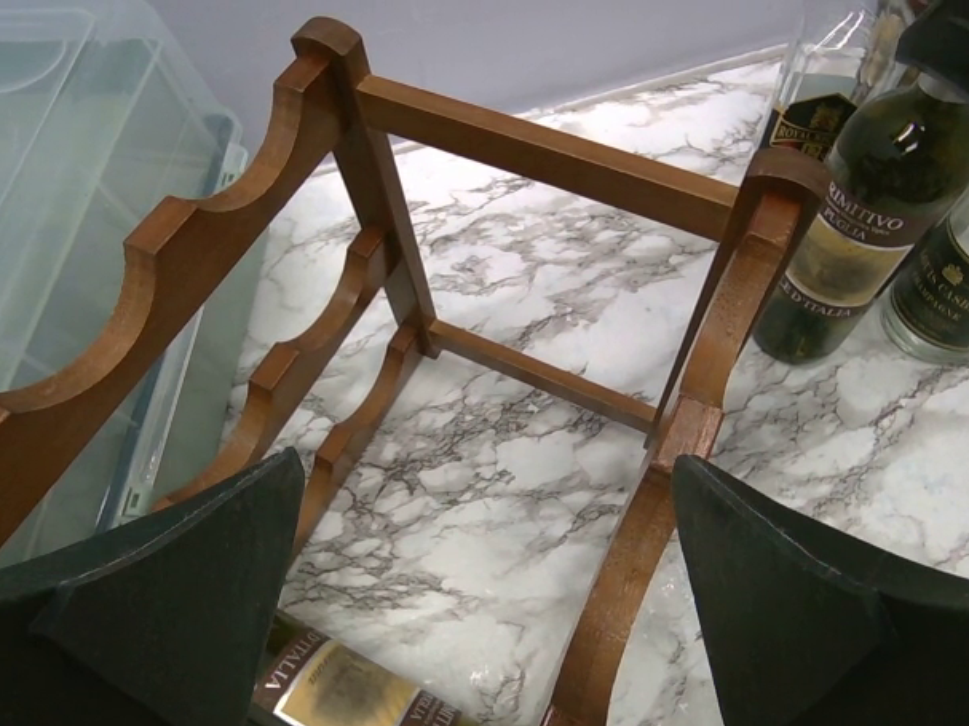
* **fingertips → the wine bottle located at [953, 295]:** 41.8 centimetres.
